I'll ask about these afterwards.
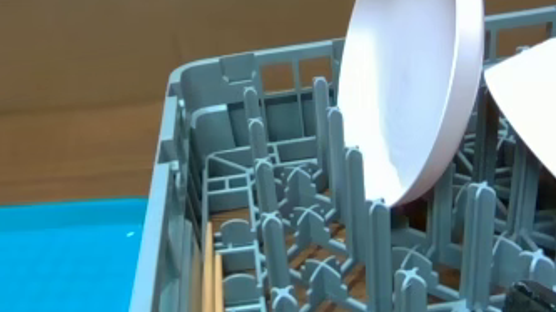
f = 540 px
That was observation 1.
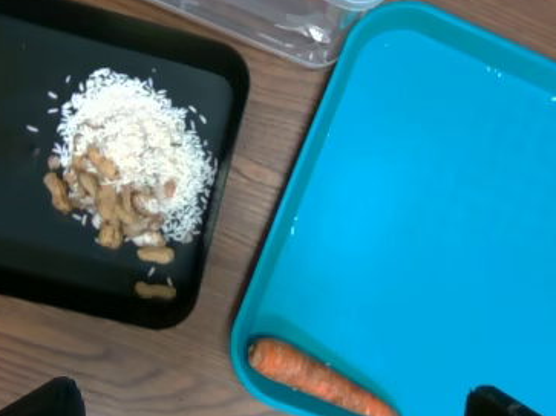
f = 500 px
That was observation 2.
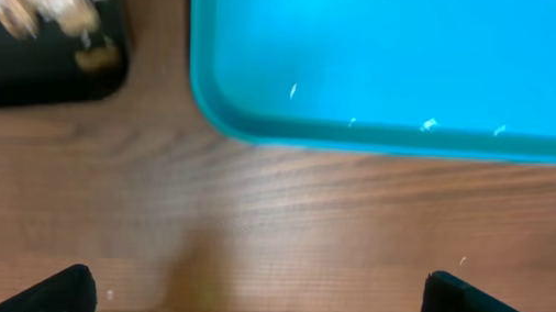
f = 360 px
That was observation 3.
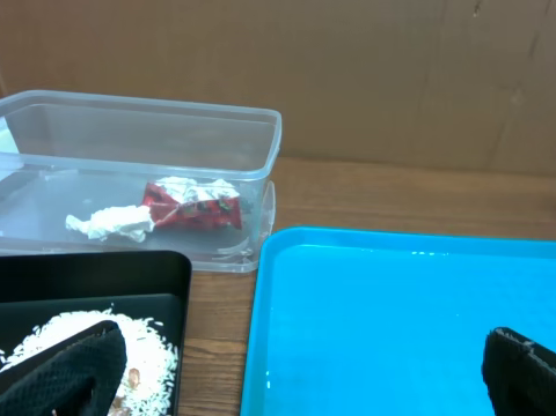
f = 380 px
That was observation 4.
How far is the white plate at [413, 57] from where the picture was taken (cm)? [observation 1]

Roughly 36.4cm

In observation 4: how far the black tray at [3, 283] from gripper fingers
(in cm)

Roughly 32.5cm

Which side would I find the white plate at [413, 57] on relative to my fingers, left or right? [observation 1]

Right

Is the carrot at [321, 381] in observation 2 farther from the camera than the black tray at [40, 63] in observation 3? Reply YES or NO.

YES

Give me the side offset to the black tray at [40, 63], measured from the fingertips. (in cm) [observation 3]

13.9cm left

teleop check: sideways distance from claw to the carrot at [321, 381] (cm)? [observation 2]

3.1cm right

